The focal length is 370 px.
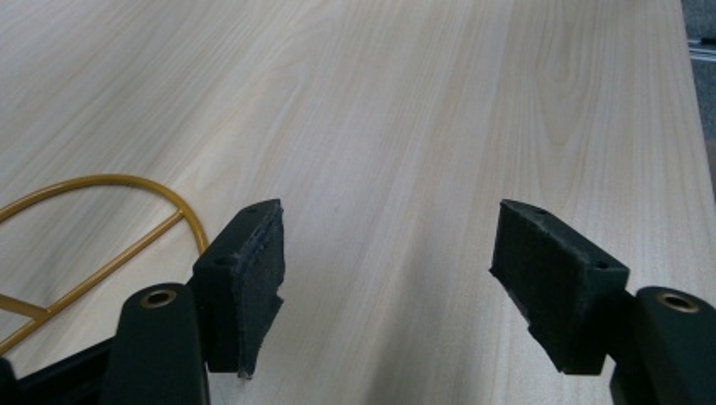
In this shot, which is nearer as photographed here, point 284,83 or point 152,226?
point 152,226

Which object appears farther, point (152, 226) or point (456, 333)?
point (152, 226)

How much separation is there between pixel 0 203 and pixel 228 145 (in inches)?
5.40

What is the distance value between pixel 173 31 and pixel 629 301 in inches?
13.18

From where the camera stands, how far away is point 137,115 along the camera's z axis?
0.242 m

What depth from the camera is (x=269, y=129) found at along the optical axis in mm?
223

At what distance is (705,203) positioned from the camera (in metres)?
0.171

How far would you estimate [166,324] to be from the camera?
60 millimetres

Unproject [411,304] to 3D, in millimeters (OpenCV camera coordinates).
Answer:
(23, 45, 160)

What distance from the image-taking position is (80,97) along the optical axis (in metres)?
0.259

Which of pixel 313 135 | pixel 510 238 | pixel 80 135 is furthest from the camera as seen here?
pixel 80 135

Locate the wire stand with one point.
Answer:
(103, 179)

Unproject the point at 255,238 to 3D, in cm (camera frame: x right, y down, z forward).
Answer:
(-2.3, 0.8, 8.3)

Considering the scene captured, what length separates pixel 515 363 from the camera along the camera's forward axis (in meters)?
0.144

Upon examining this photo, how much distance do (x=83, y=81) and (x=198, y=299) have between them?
0.282 m

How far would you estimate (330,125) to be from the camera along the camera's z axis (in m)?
0.219

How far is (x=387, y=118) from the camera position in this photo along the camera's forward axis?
218 mm

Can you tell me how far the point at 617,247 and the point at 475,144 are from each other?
0.272 ft
